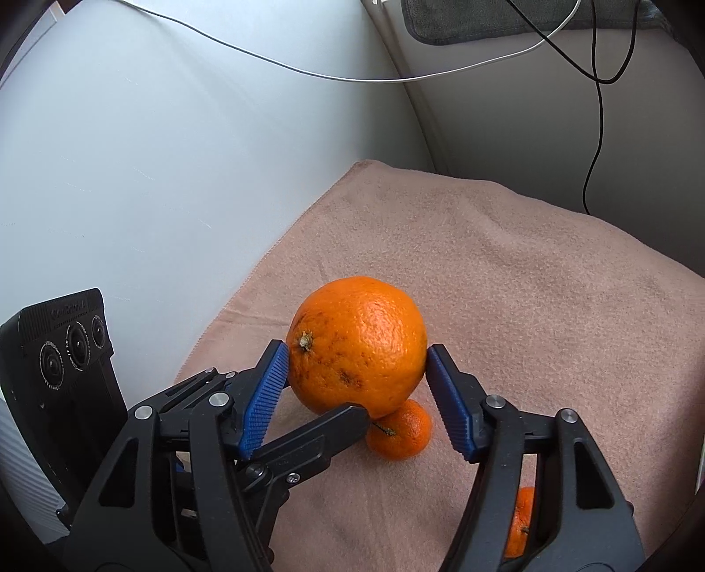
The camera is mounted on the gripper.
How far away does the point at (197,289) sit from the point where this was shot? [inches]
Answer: 9.6 in
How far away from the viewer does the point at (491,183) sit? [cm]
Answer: 20.9 cm
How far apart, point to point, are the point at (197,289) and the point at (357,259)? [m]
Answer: 0.164 m
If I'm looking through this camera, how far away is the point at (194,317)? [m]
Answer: 0.249 m
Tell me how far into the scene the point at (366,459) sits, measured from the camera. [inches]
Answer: 5.4 in
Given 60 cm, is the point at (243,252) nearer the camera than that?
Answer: yes
